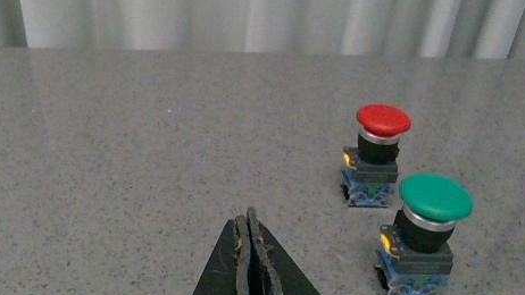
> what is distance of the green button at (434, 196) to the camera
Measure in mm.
248 mm
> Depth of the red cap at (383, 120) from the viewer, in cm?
32.5 cm
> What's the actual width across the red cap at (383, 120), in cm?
3.6 cm
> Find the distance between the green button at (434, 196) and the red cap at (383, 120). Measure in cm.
8.9 cm
